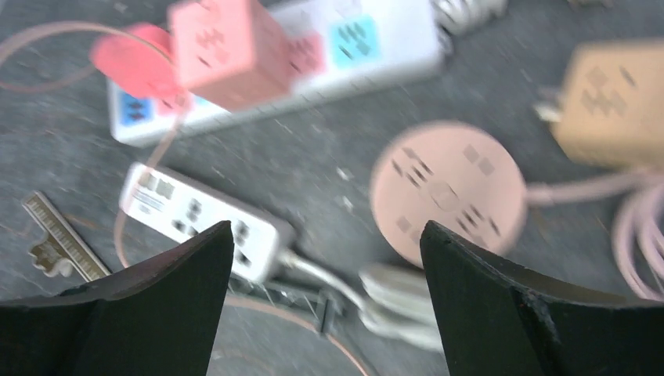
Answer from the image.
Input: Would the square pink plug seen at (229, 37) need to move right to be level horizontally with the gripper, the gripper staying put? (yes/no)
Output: yes
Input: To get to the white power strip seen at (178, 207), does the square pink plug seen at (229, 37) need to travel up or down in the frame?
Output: down
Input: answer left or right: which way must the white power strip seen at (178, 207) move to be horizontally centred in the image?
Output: right
